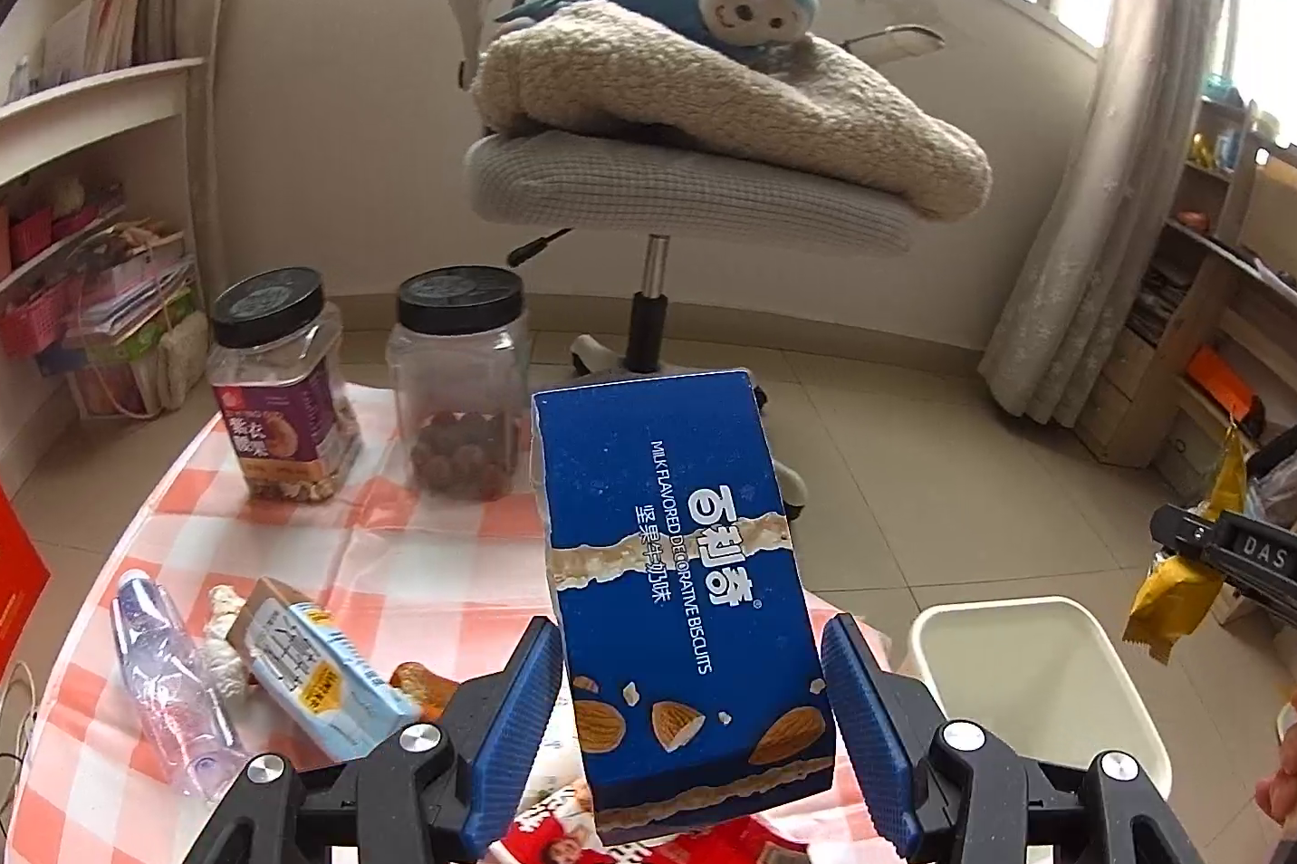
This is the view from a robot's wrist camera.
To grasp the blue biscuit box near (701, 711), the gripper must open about 5 centimetres.
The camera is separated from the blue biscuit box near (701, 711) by 11 centimetres.
